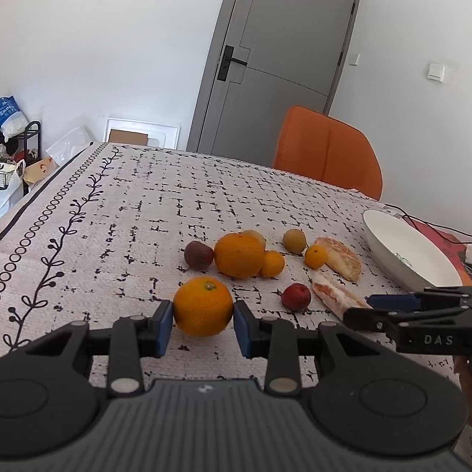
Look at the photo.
### If the large orange seen at (202, 302) and the dark brown fruit seen at (198, 254) swapped places, would the large orange seen at (202, 302) look bigger to the camera afterward?
no

### Would turning the camera right swing it toward or away from the patterned cloth seen at (93, 244)?
away from

### To put the patterned cloth seen at (93, 244) dead centre, is aiming the camera a bit more to the right the correct fix?
no

